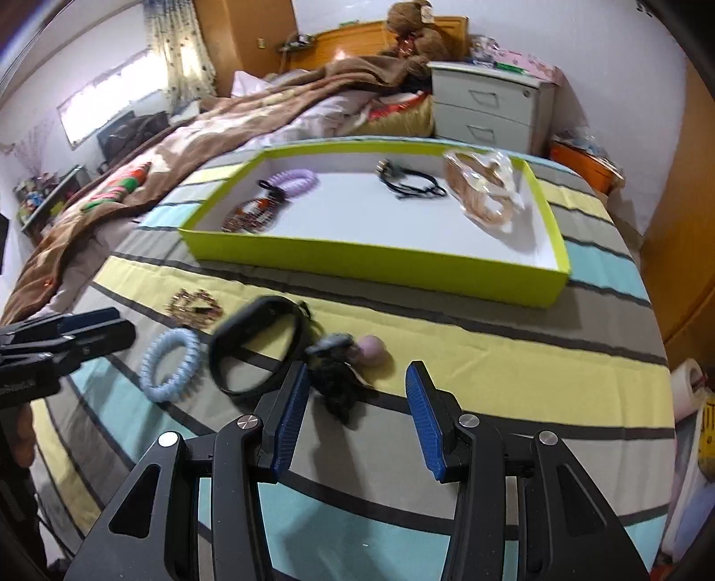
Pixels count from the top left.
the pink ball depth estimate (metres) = 0.129
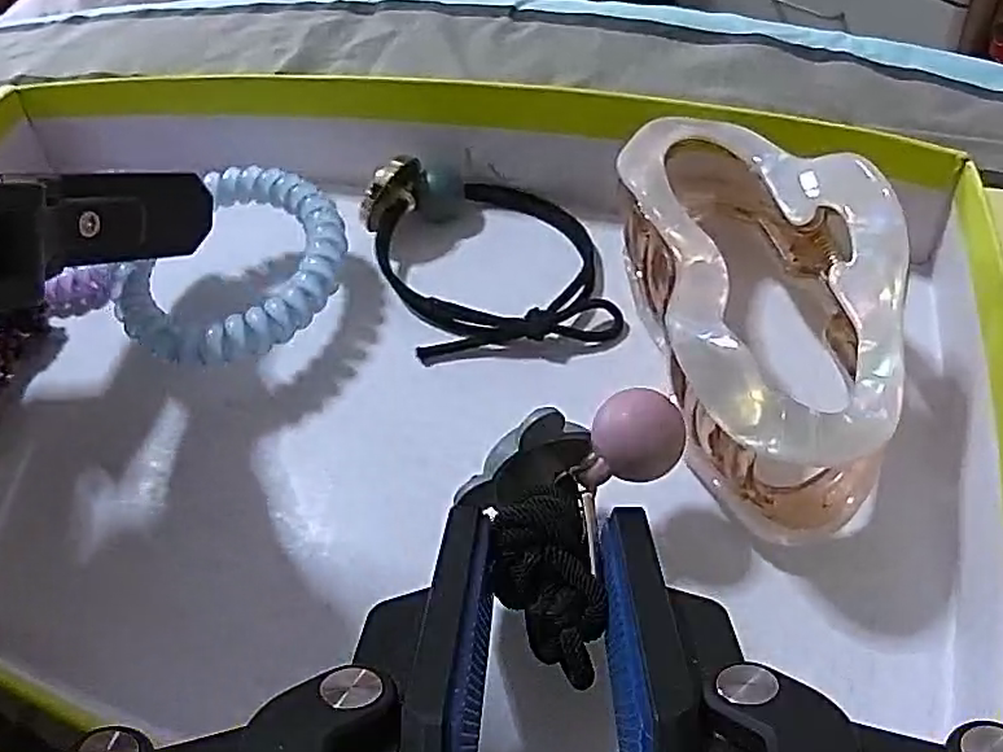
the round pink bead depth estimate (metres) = 0.121
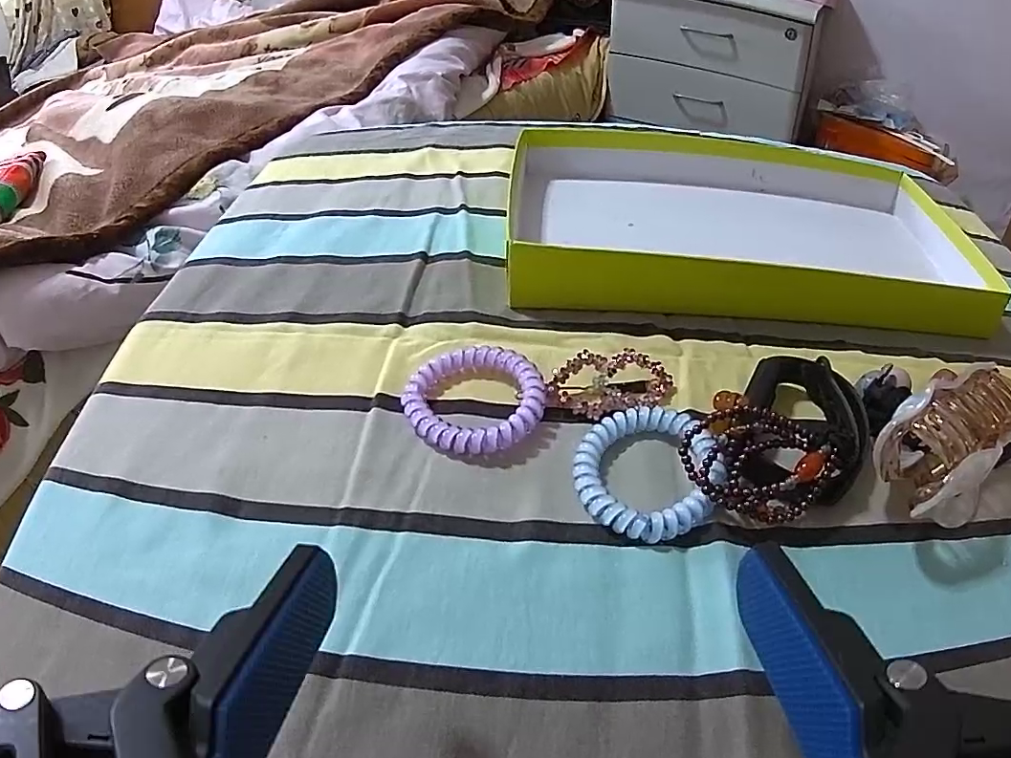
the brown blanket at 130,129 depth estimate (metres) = 0.603
